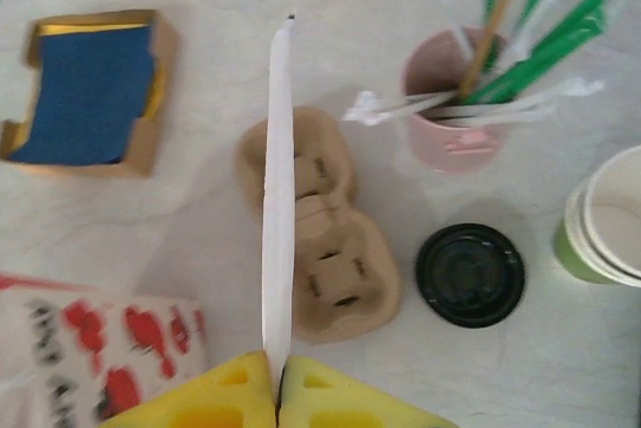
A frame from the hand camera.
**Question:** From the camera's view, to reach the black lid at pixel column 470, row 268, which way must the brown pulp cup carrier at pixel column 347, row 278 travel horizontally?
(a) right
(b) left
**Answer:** (a)

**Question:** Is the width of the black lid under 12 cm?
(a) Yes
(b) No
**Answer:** (a)

